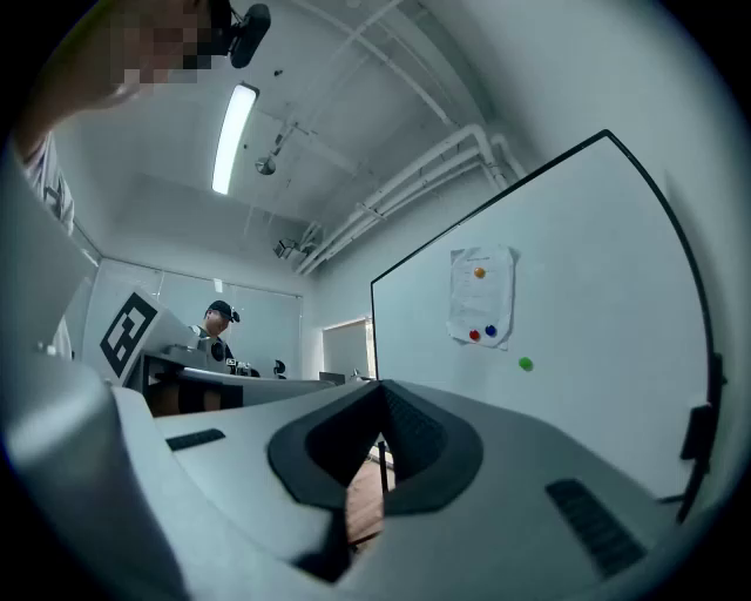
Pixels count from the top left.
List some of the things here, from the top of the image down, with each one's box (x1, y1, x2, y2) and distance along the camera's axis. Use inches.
- white pipe: [296, 124, 502, 274]; 64.9 in
- white pipe: [303, 147, 479, 275]; 63.9 in
- white paper sheet: [447, 245, 514, 350]; 19.4 in

